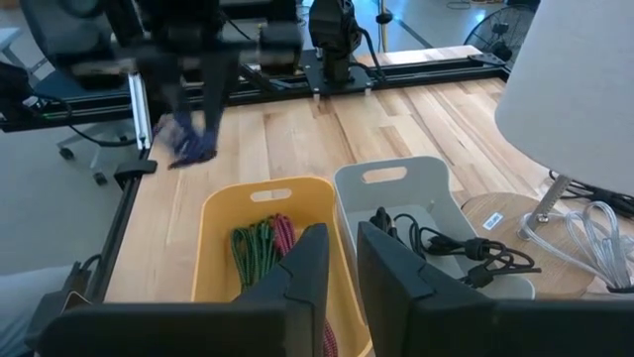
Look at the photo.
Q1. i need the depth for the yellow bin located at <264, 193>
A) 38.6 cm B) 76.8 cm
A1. A

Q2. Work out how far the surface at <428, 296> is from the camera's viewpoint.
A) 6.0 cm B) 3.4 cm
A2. A

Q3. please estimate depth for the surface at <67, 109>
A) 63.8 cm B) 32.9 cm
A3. A

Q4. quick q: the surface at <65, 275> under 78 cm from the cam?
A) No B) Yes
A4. B

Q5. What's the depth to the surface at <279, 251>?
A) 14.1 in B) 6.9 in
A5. A

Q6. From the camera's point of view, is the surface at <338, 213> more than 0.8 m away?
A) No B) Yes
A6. A

